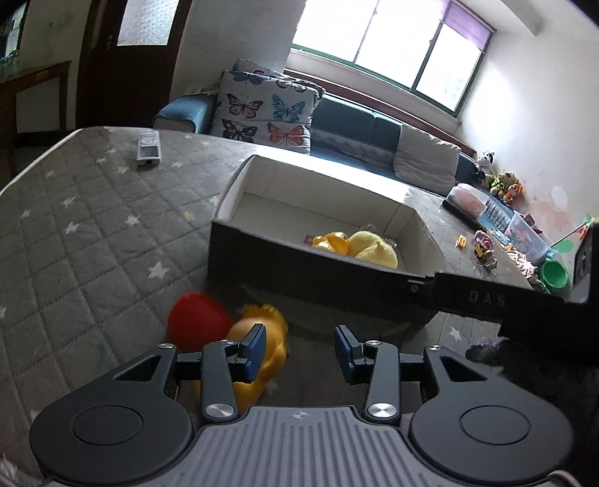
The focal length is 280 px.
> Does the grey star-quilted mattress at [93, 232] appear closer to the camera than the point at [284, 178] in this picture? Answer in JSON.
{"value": true}
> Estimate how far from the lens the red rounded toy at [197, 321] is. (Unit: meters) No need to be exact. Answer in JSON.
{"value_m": 0.22}
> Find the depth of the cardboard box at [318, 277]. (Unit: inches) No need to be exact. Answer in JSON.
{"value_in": 11}
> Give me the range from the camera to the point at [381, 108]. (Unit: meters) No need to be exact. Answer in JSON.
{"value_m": 2.05}
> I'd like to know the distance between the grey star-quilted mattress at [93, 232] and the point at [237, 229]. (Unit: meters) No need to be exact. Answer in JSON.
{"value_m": 0.20}
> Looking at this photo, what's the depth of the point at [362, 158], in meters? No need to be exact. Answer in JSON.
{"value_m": 1.95}
